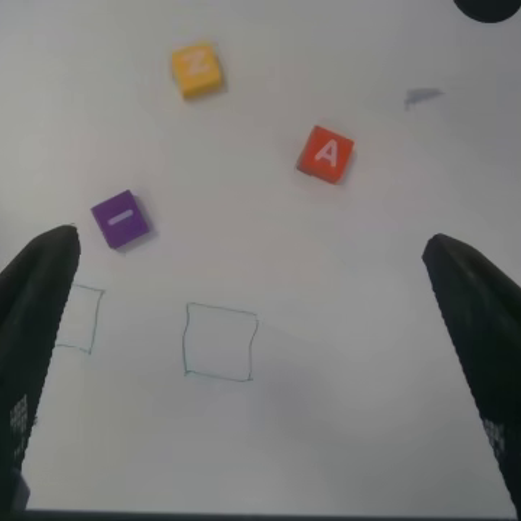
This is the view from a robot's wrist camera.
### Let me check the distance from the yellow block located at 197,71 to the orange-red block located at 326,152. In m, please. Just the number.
0.106

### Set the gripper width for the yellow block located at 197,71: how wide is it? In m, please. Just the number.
0.030

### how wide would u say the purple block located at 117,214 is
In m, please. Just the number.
0.028

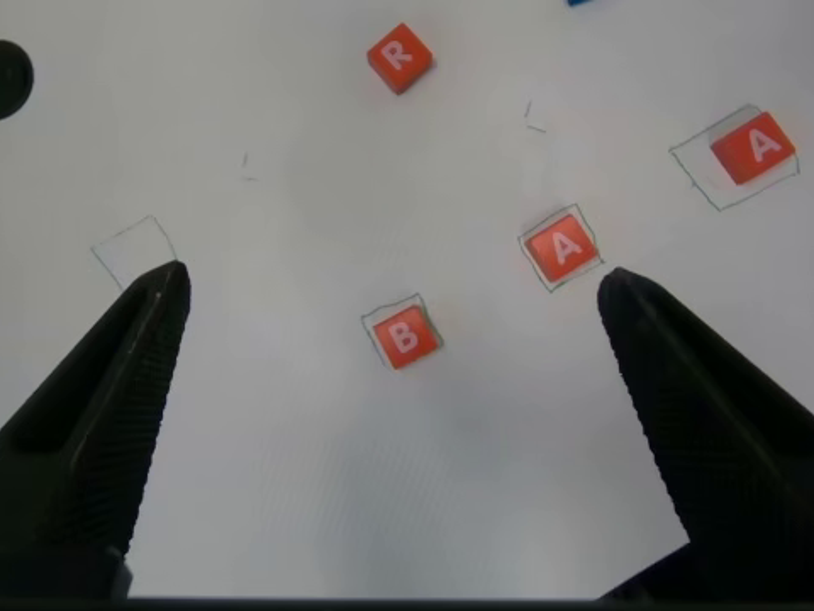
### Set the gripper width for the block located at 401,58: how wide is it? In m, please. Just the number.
0.033

